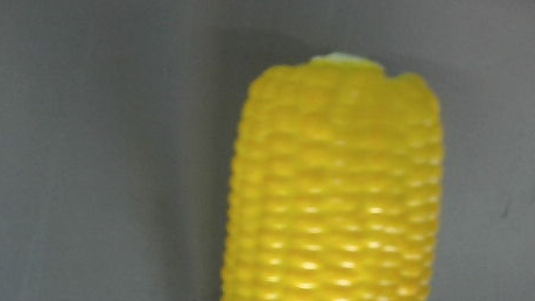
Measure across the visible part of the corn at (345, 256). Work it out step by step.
Physical size: about 4.8 cm
Edge pixels: (226, 245), (430, 264)
Size in pixels = sqrt((430 - 226)^2 + (264 - 245)^2) = 205 px
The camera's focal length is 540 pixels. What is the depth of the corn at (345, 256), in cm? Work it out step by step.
Distance from the camera = focal length * physical size / size in pixels = 540 * 4.8 / 205 = 12.6 cm
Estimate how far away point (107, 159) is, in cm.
15.3
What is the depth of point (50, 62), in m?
0.149
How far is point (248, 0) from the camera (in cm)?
15.4
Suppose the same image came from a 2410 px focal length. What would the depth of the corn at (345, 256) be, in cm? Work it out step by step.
Distance from the camera = focal length * physical size / size in pixels = 2410 * 4.8 / 205 = 56.4 cm
